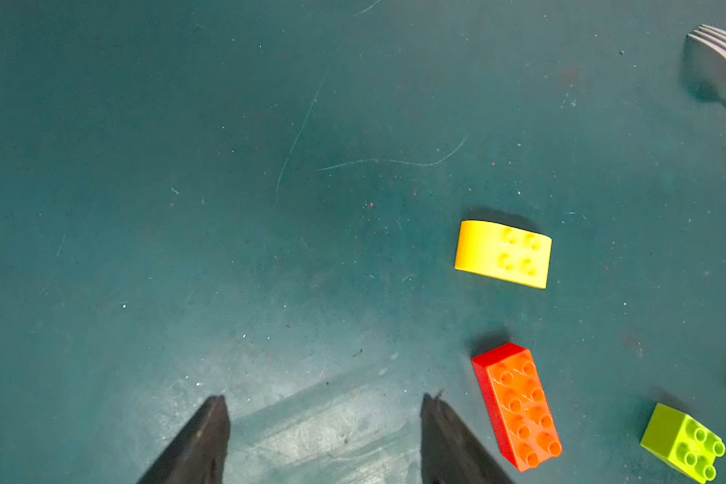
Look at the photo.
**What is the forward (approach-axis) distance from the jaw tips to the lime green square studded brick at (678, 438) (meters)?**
0.081 meters

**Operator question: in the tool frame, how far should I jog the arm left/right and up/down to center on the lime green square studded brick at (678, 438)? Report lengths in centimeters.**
right by 23.3 centimeters, down by 13.3 centimeters

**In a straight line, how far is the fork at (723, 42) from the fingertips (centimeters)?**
40.0 centimeters

